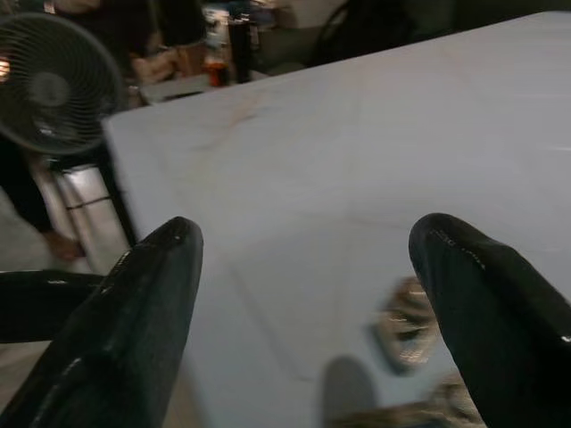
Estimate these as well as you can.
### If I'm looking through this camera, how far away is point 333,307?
136mm

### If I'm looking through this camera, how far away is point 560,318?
58mm

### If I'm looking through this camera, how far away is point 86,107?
791mm

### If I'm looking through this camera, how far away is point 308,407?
108mm

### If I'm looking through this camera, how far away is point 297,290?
145mm

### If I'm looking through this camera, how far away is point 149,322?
63mm

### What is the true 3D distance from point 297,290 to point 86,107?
823mm

